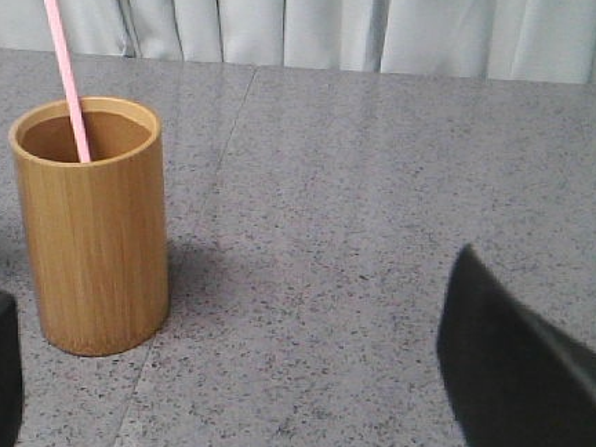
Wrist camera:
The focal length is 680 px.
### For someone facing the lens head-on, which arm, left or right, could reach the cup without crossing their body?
right

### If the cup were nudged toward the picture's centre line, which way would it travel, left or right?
right

